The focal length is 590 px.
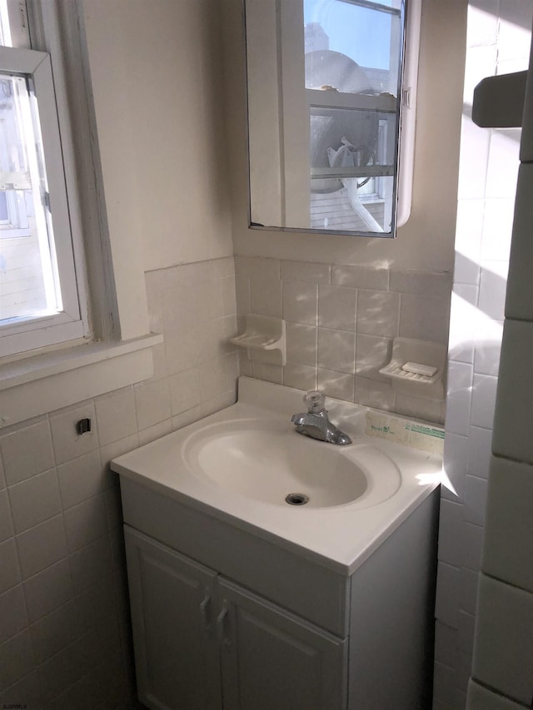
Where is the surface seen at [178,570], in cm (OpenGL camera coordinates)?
(-21, -52, -142)

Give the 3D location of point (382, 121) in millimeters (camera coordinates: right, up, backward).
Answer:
(252, 505, -1287)

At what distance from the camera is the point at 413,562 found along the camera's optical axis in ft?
4.42

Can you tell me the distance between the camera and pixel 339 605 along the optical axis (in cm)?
112

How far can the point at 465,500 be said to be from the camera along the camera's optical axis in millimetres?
1333

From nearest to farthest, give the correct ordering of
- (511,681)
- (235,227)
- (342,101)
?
1. (511,681)
2. (342,101)
3. (235,227)

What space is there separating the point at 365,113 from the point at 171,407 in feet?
2.90

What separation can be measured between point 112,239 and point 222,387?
1.93 feet

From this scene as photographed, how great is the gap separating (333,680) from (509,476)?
824 millimetres

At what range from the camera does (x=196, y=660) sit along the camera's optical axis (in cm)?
147

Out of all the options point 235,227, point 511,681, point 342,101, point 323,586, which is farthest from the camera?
point 235,227

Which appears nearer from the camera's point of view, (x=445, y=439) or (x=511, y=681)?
(x=511, y=681)

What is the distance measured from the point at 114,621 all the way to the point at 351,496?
735 mm

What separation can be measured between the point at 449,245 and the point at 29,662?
1369 mm

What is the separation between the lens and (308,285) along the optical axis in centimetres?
158

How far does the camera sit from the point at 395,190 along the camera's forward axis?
1.30 metres

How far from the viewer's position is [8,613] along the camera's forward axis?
1.34m

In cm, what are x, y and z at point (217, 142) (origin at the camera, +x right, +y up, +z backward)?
(-13, 58, -161)

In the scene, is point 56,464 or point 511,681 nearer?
point 511,681

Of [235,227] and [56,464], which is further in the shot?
[235,227]

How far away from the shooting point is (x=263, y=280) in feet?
5.50

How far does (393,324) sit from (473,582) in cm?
63

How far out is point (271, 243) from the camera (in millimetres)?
1623
